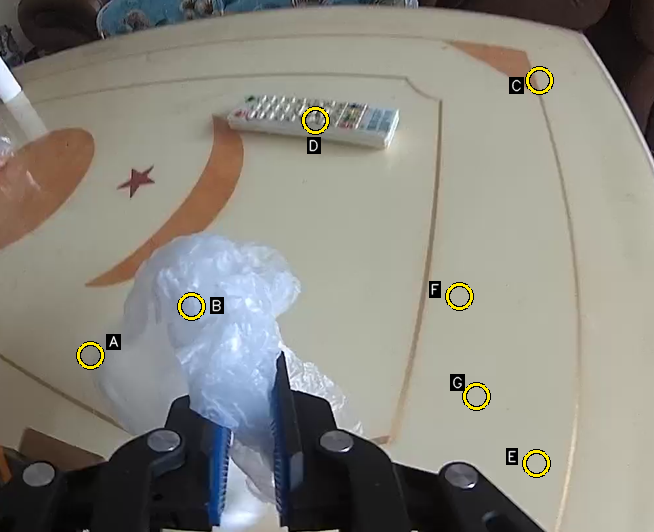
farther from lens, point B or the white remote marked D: white remote marked D
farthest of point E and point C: point C
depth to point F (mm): 229
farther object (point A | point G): point A
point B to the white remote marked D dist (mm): 250
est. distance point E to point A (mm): 275
